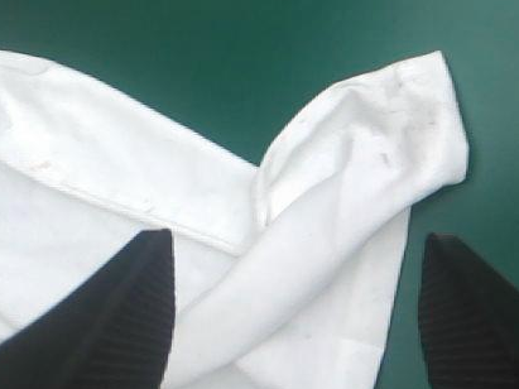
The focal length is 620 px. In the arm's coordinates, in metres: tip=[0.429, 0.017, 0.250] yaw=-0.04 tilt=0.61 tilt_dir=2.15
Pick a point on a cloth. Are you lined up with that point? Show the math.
Cloth: at (27, 167)
Spot straight below the gripper: (430, 231)
Gap right in the image ≈ -0.230 m
Gap up in the image ≈ 0.027 m
Image right, in the arm's axes = (cos(yaw), sin(yaw)) = (cos(-0.04), sin(-0.04)) = (0.999, -0.040)
Image up, in the arm's axes = (-sin(yaw), cos(yaw)) = (0.040, 0.999)
Move = gap right × image right + gap up × image up = -0.230 × (0.999, -0.040) + 0.027 × (0.040, 0.999) = (-0.229, 0.036) m
Target = tip + move = (0.429, 0.017) + (-0.229, 0.036) = (0.200, 0.053) m
Length of the move = √((-0.229)² + 0.036²) = 0.232 m
Lined up (within 0.02 m)? 0.232 ≥ 0.02, so no
